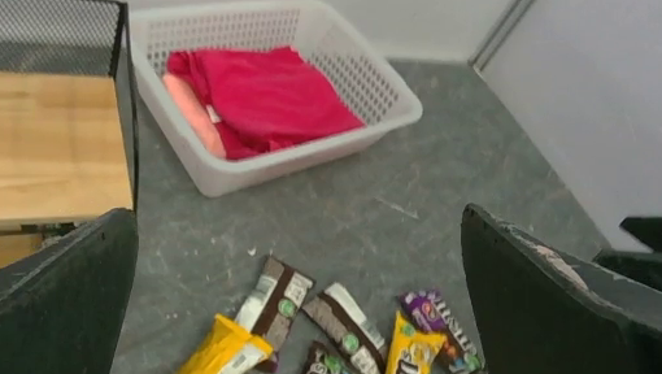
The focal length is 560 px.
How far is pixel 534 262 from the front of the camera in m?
0.104

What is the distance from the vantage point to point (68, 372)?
10.4cm

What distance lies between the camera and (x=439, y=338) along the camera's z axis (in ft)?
2.090

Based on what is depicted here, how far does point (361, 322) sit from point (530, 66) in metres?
0.674

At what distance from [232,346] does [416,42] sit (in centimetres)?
70.9

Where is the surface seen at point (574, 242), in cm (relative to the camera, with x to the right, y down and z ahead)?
(37.1, 8.3, 88.4)

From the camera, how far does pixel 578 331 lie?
3.47 inches

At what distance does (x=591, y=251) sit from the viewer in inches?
34.94

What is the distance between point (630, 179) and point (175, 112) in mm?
731

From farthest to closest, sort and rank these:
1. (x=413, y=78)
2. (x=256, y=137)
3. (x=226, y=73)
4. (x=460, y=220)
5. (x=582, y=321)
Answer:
(x=413, y=78), (x=460, y=220), (x=226, y=73), (x=256, y=137), (x=582, y=321)

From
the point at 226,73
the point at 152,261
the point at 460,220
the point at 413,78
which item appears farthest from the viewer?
the point at 413,78

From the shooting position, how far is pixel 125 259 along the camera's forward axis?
137 millimetres

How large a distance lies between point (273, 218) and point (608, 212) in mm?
593

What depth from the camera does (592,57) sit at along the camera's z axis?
3.134 ft

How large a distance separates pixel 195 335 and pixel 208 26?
15.85 inches

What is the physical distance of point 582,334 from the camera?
87mm

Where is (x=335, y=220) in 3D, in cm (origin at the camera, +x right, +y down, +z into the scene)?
(0.4, 4.1, 71.9)

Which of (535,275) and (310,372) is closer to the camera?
(535,275)

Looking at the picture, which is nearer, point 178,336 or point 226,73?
point 178,336

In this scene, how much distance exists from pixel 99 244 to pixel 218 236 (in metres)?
0.522

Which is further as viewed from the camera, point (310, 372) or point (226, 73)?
point (226, 73)

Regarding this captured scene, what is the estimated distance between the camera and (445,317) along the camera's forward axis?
0.653 meters

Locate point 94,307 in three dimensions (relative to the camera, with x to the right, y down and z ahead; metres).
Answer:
(-0.049, 0.025, 0.116)
